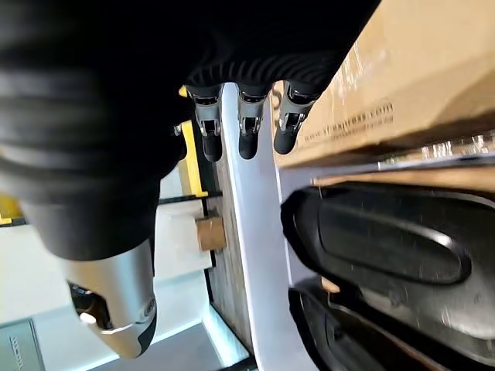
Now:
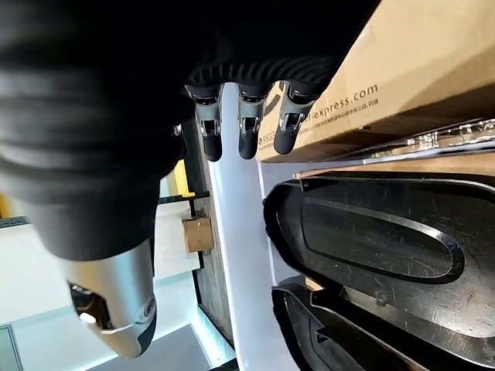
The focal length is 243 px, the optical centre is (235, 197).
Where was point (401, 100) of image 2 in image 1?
[415, 119]
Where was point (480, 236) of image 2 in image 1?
[486, 244]
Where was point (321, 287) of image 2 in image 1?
[337, 288]
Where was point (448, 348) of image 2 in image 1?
[457, 347]
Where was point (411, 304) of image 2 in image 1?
[423, 306]
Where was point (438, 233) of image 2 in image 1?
[448, 240]
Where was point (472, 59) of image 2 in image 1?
[479, 86]
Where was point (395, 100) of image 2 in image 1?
[409, 119]
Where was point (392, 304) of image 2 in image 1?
[405, 305]
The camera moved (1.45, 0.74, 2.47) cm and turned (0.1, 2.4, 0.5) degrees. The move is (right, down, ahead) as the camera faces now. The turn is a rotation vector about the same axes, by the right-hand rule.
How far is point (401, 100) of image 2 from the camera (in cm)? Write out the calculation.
Same point in image 1: (415, 119)
Lens distortion: small
Corrected for the turn = (415, 119) rotated by (-0.1, -2.4, -0.5) degrees = (399, 120)
Parallax in y = 120 − 100 = 20 px
Pixels from centre = 120 − 197 = -77 px
Depth = (focal length × move down − pixels from centre × move ahead) ÷ parallax = (243 × 0.74 − (-77) × 2.47) ÷ 20 = (179.82 − (-190.19)) ÷ 20 = 370.01 ÷ 20 = 18.5 cm
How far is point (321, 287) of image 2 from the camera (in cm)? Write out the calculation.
Same point in image 1: (337, 288)
Lens distortion: small
Corrected for the turn = (337, 288) rotated by (-0.1, -2.4, -0.5) degrees = (326, 286)
Parallax in x = 326 − 321 = 5 px, too small to triangulate
Depth by eye ≈ 31.5 cm
